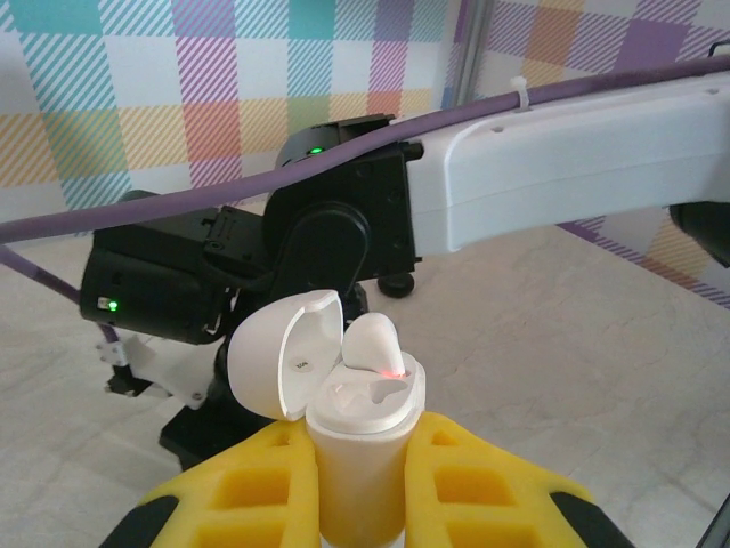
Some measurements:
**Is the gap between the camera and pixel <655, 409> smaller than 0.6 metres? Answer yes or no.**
Yes

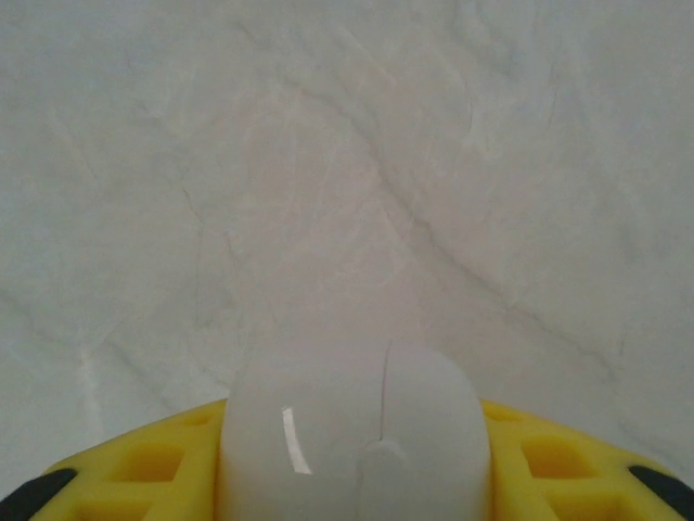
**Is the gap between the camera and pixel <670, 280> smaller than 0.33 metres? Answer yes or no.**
Yes

